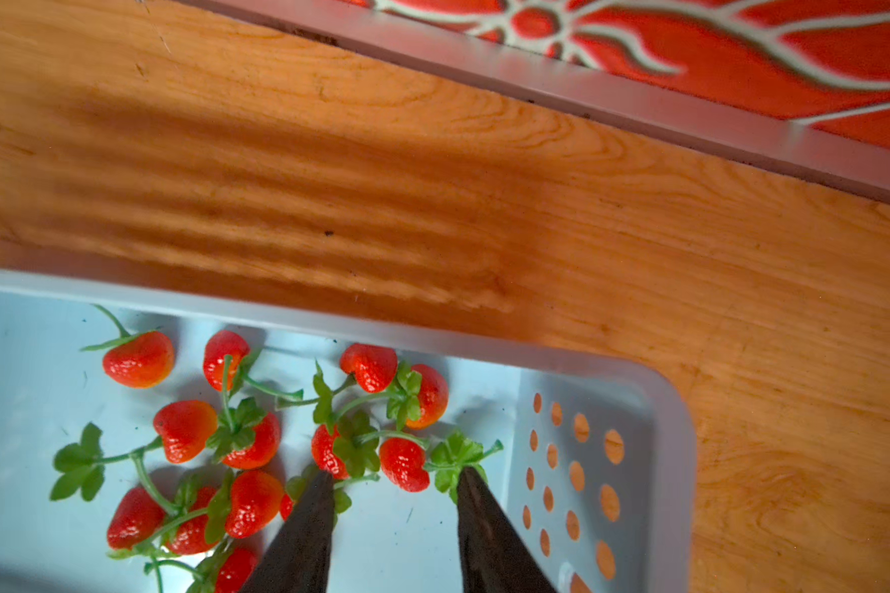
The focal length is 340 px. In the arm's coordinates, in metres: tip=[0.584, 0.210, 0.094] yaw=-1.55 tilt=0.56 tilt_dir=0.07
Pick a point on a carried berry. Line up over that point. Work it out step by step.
Carried berry: at (402, 455)
Spot straight below the gripper: (404, 426)
Offset right in the image ≈ 0.000 m
Offset up in the image ≈ -0.012 m
Image right, in the arm's axes = (cos(yaw), sin(yaw)) = (cos(-1.55), sin(-1.55)) = (0.021, -1.000)
Image up, in the arm's axes = (-sin(yaw), cos(yaw)) = (1.000, 0.021)
Move = offset right * image right + offset up * image up = 0.000 * (0.021, -1.000) + (-0.012) * (1.000, 0.021) = (-0.012, 0.000) m
Goal = tip + move = (0.584, 0.210) + (-0.012, 0.000) = (0.572, 0.210) m
Distance to move = sqrt((-0.012)^2 + 0.000^2) = 0.012 m
Lined up already (within 0.02 m)? 0.012 < 0.02, so yes
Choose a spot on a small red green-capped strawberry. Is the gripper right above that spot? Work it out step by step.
Small red green-capped strawberry: at (368, 363)
Spot straight below the gripper: (404, 426)
Offset right in the image ≈ -0.015 m
Offset up in the image ≈ 0.027 m
Image right, in the arm's axes = (cos(yaw), sin(yaw)) = (cos(-1.55), sin(-1.55)) = (0.021, -1.000)
Image up, in the arm's axes = (-sin(yaw), cos(yaw)) = (1.000, 0.021)
Move = offset right * image right + offset up * image up = -0.015 * (0.021, -1.000) + 0.027 * (1.000, 0.021) = (0.027, 0.016) m
Goal = tip + move = (0.584, 0.210) + (0.027, 0.016) = (0.611, 0.226) m
Distance to move = sqrt(0.027^2 + 0.016^2) = 0.031 m
Lined up (within 0.02 m)? 0.031 >= 0.02, so no
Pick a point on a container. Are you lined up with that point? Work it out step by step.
Container: at (6, 560)
Spot straight below the gripper: (404, 426)
Offset right in the image ≈ -0.197 m
Offset up in the image ≈ -0.065 m
Image right, in the arm's axes = (cos(yaw), sin(yaw)) = (cos(-1.55), sin(-1.55)) = (0.021, -1.000)
Image up, in the arm's axes = (-sin(yaw), cos(yaw)) = (1.000, 0.021)
Move = offset right * image right + offset up * image up = -0.197 * (0.021, -1.000) + (-0.065) * (1.000, 0.021) = (-0.069, 0.196) m
Goal = tip + move = (0.584, 0.210) + (-0.069, 0.196) = (0.515, 0.406) m
Distance to move = sqrt((-0.069)^2 + 0.196^2) = 0.208 m
Lined up (within 0.02 m)? 0.208 >= 0.02, so no
